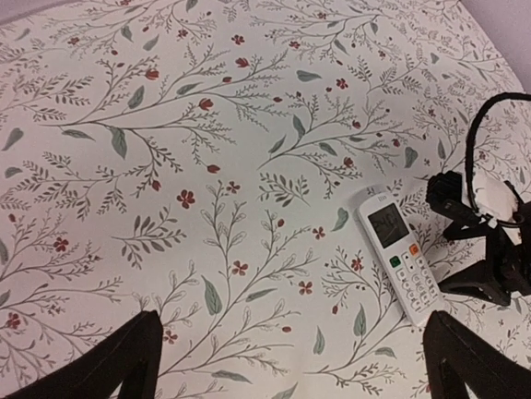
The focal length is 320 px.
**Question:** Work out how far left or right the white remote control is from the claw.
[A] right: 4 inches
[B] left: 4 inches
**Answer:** A

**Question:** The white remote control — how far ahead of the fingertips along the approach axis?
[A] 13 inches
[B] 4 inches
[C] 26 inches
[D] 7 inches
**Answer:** D

